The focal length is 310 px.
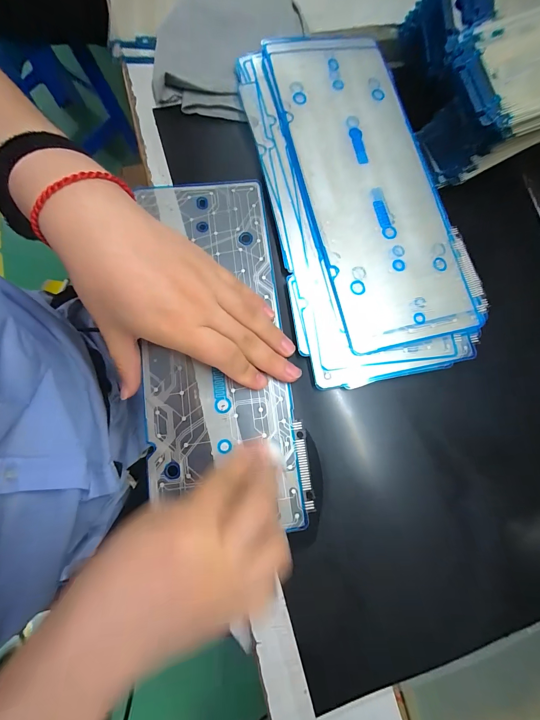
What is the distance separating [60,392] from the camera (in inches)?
11.37

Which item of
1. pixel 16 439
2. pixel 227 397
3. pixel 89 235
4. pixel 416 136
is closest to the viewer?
pixel 89 235

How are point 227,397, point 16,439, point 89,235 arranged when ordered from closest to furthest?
point 89,235 → point 227,397 → point 16,439

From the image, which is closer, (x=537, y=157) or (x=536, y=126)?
(x=536, y=126)

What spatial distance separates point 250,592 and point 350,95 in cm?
39.0

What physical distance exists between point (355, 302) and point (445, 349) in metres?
0.079

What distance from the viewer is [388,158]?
0.270 m

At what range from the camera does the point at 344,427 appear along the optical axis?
9.30 inches

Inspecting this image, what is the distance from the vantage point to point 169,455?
22.5 cm

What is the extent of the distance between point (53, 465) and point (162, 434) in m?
0.119

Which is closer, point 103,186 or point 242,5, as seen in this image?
point 103,186

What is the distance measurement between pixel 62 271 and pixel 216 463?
1.365 feet

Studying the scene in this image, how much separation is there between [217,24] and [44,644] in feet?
1.590

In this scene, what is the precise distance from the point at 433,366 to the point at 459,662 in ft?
0.647

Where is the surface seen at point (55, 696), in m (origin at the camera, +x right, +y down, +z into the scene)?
(-0.104, 0.163, 0.153)

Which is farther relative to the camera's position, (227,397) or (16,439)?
(16,439)

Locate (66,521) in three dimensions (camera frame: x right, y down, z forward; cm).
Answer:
(-18.3, 14.5, 28.2)

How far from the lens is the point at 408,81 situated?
12.24 inches

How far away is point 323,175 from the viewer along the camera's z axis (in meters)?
0.262

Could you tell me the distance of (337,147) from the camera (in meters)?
0.272

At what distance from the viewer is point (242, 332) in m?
0.220

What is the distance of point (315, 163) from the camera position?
0.265 metres

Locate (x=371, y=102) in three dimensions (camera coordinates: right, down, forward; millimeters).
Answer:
(93, -235, 284)
